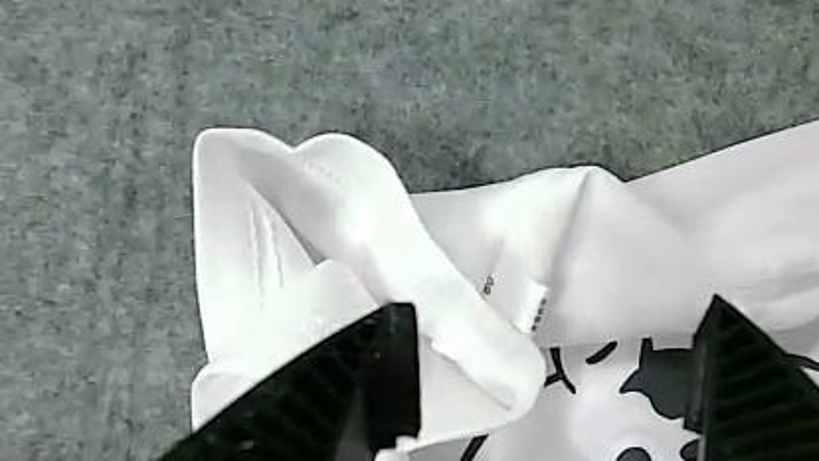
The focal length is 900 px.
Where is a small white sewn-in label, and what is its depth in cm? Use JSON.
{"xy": [521, 299], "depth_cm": 20.8}
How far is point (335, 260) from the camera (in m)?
0.200
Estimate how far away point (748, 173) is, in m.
0.236
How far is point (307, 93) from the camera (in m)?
0.247
